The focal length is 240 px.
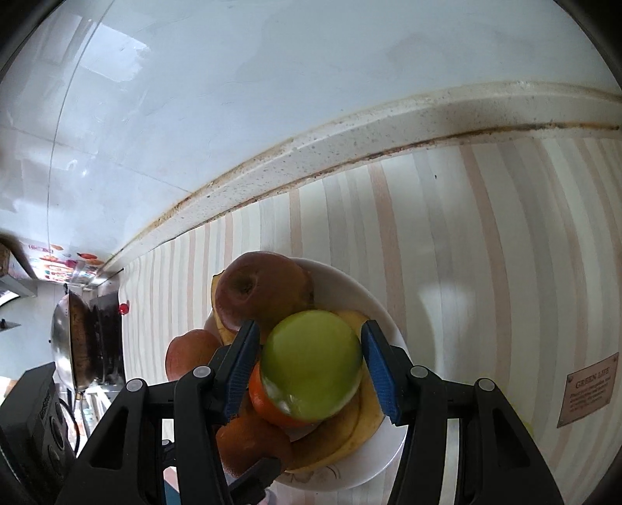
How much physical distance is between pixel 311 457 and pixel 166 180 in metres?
0.295

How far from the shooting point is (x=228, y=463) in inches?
4.31

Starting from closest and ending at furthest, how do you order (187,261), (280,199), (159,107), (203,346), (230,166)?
(159,107) → (203,346) → (230,166) → (280,199) → (187,261)

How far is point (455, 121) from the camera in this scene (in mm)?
140

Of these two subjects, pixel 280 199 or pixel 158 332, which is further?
pixel 158 332

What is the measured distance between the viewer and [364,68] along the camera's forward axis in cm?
11.5

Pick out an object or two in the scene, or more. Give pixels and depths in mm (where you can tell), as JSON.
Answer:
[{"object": "small label card", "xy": [589, 389]}, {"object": "metal wok", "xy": [72, 346]}, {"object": "green apple", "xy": [313, 365], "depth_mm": 91}]

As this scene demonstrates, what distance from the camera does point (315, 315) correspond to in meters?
0.108

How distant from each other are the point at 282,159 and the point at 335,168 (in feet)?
0.165

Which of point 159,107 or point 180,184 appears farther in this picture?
point 180,184

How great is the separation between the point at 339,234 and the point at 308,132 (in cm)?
9.1

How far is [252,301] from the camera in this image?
13.3 centimetres

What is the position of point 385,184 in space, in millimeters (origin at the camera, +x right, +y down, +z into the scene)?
(64, -66, 184)

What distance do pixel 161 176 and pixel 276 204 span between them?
0.435 feet

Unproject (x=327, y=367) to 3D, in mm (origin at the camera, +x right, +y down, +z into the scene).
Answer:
(8, 42, 91)

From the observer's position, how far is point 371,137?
0.560 feet

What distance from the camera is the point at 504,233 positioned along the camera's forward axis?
0.130 metres

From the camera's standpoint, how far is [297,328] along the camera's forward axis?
0.103 m
